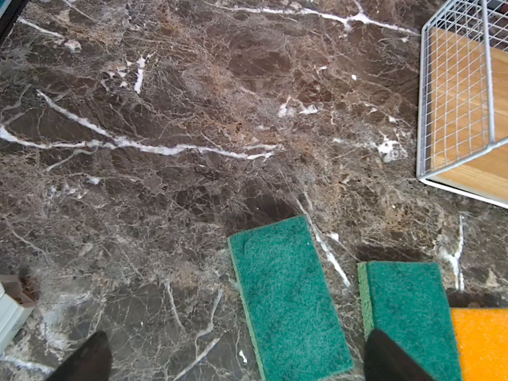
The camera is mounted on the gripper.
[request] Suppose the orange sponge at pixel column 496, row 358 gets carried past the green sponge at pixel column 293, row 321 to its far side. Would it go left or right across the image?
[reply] left
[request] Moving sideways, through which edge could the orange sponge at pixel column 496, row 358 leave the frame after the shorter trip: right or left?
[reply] right
